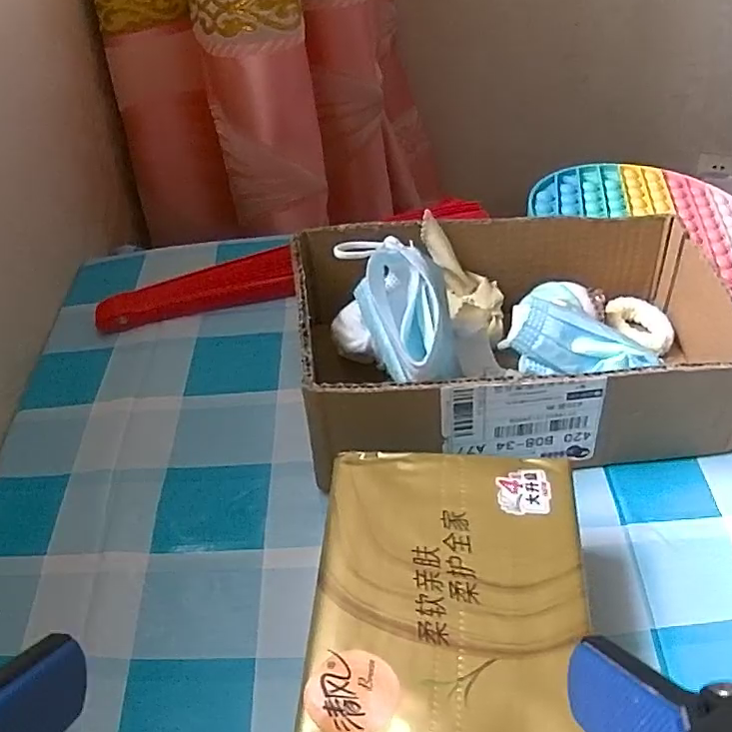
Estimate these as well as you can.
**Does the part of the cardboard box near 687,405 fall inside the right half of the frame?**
yes

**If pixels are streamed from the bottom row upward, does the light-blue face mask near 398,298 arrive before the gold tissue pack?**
no

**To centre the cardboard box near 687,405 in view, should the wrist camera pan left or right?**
right

